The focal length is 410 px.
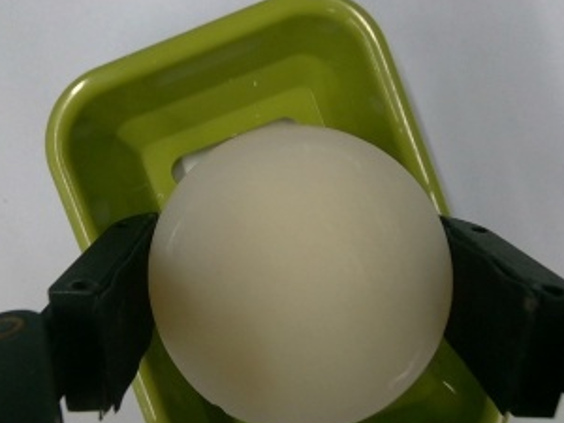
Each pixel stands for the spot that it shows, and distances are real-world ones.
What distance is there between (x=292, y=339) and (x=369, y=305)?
16 mm

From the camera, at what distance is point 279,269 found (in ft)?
0.25

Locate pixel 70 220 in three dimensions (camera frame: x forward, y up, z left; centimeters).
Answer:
(10.5, -0.3, 5.7)

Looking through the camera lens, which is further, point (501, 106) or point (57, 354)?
point (501, 106)

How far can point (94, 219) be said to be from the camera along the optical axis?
10.8 cm

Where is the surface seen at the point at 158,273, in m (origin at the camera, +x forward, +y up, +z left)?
(0.078, -0.012, 0.024)

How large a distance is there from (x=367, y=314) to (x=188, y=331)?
0.112 ft

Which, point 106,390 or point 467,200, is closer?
point 106,390

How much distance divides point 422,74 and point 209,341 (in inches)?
4.37

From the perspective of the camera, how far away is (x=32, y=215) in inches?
5.39

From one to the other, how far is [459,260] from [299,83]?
74 mm

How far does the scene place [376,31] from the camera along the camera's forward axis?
0.10 meters

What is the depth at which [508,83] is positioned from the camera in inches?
5.49

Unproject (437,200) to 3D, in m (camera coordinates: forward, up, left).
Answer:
(0.096, 0.003, -0.035)

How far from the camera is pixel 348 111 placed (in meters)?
0.12

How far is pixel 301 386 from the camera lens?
78mm

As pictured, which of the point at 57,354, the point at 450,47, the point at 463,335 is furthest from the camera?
the point at 450,47

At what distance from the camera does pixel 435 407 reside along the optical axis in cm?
12.4

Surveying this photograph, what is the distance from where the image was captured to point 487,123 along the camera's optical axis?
0.14 m

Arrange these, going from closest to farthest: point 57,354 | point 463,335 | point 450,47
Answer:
point 57,354, point 463,335, point 450,47

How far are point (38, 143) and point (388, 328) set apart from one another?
0.422 feet

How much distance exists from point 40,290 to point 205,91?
90mm
